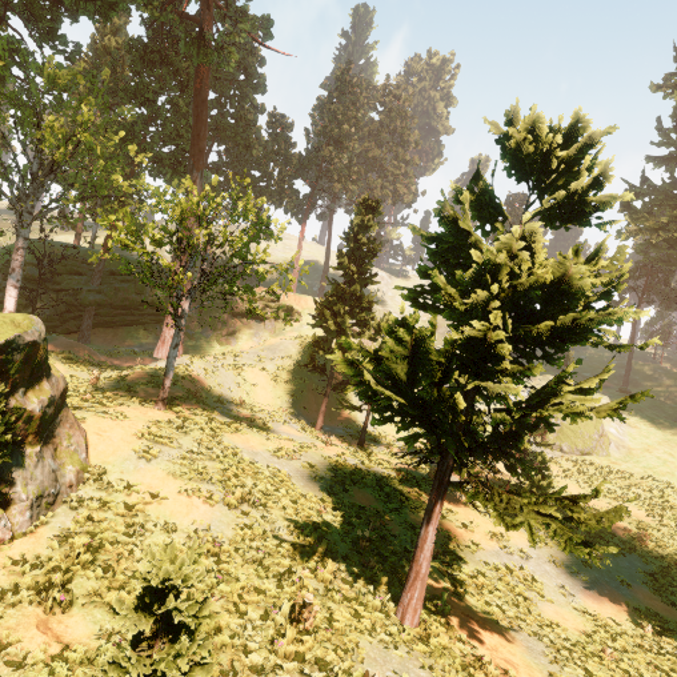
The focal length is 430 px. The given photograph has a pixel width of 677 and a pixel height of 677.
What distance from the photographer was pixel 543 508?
10018mm

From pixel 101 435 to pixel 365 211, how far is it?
70.9 feet

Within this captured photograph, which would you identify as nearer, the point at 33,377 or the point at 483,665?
the point at 483,665

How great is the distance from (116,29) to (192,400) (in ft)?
175

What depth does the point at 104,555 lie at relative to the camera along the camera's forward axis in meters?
10.2

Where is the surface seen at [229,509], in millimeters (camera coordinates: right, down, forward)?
(-3412, 5363, 13192)

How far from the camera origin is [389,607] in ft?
36.2

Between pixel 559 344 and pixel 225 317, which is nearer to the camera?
pixel 559 344

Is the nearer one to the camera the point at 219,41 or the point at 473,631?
the point at 473,631

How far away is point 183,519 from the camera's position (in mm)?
12195

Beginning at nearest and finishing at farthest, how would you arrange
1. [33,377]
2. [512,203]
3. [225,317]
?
[33,377], [225,317], [512,203]

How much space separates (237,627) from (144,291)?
35057mm

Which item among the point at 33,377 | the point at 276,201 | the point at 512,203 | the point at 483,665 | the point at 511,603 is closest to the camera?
the point at 483,665

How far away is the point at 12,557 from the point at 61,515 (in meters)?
1.67

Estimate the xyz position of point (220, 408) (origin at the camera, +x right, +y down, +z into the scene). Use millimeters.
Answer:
(-7035, 4164, 25181)

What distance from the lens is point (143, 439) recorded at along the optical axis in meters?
14.7

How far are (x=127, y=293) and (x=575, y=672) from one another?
38662mm

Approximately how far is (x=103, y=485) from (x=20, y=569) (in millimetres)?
3472

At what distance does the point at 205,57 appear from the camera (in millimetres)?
26215

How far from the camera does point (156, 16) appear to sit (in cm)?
2318

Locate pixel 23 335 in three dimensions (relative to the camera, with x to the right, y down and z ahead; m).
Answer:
(-7.84, -0.08, 10.49)

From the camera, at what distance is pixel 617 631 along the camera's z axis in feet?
48.9

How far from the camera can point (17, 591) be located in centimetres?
844
